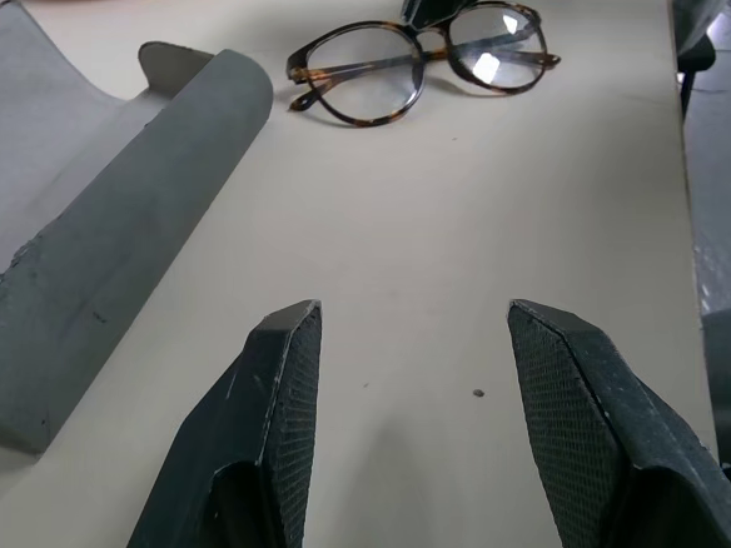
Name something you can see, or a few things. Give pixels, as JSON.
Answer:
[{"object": "glasses", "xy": [406, 65]}]

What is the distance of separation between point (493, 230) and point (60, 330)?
13.3 cm

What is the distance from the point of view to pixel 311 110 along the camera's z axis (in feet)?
0.718

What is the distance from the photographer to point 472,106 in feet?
0.714

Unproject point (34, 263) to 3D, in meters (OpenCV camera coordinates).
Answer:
(-0.080, -0.003, 0.118)

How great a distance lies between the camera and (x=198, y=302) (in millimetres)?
156

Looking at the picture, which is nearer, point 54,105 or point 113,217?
point 113,217

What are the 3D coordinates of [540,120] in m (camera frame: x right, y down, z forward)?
(0.075, -0.066, 0.210)

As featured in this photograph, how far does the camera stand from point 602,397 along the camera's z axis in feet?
0.217

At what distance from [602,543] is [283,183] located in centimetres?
15.7

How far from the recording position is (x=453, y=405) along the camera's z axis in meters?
0.130

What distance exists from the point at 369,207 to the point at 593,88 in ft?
0.423

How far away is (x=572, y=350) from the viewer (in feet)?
0.243

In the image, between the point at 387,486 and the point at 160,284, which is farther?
the point at 160,284

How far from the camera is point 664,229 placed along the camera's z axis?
0.553 feet

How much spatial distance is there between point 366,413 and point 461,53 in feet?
0.581

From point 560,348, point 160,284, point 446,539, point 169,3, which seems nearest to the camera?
point 560,348

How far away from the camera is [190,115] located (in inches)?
6.53
